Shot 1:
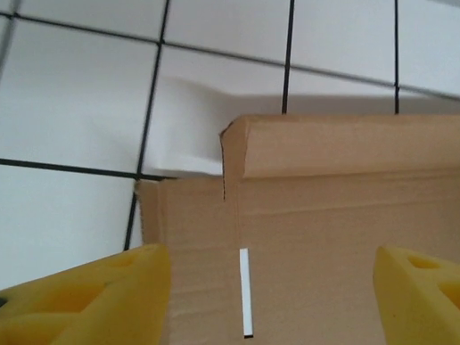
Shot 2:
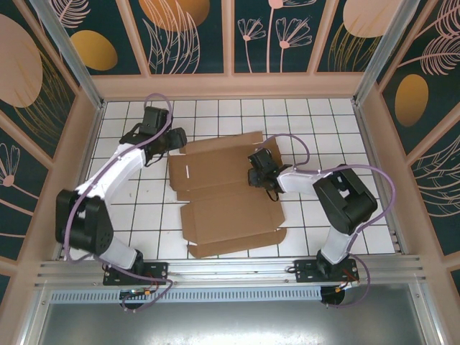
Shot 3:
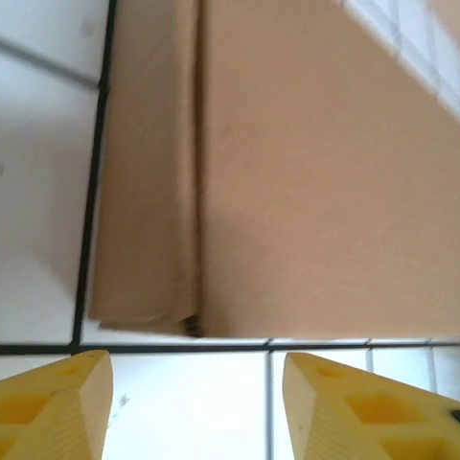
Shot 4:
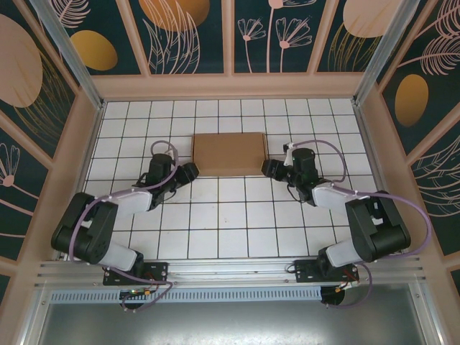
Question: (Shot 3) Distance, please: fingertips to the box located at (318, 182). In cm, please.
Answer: 8.5 centimeters

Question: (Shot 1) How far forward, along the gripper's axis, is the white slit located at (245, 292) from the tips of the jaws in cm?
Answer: 9.8 centimeters

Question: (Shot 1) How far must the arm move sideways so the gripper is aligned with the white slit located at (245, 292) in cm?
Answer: Left: 1.6 centimeters

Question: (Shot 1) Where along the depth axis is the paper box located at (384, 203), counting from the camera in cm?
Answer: 27.9 centimeters

